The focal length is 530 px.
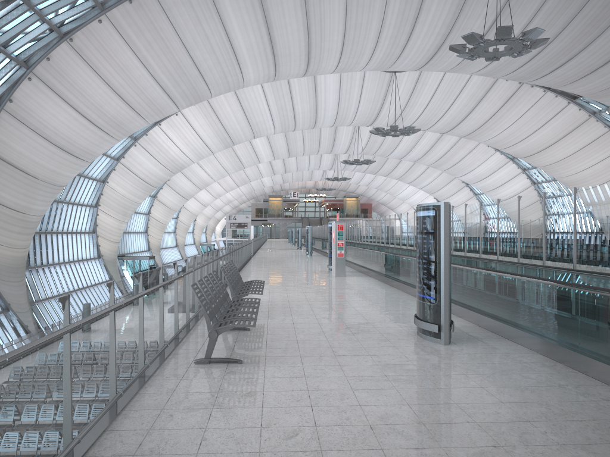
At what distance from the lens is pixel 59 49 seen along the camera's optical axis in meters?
24.0

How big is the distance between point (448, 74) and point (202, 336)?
1563 inches

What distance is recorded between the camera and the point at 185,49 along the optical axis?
2639cm

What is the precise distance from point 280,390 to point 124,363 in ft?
4.78

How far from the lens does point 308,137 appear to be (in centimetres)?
6313

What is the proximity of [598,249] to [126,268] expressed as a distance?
49216mm

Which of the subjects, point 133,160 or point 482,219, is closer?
point 482,219

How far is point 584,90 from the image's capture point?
34239 mm

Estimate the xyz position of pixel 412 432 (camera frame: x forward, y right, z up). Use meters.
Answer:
(3.89, 0.79, -1.51)

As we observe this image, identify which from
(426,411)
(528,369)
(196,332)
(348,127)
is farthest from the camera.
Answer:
(348,127)

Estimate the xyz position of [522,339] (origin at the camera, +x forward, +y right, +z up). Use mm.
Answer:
(6870, 2832, -1445)

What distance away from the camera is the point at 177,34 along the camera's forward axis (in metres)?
25.4

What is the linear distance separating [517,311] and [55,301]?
5.99m

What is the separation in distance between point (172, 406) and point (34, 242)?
34.6 metres

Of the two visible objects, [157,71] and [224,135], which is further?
[224,135]

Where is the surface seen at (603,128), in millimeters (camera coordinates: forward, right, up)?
(44625, 25185, 8479)

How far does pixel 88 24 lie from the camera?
23354 millimetres

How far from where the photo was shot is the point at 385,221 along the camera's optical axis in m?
22.9

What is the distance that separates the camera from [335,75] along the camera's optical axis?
42.2 m

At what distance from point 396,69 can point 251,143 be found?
98.7 feet

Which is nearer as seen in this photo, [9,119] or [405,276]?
[405,276]

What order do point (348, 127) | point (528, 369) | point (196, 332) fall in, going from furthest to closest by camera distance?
1. point (348, 127)
2. point (196, 332)
3. point (528, 369)

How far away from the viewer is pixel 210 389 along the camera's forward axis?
4.97 metres
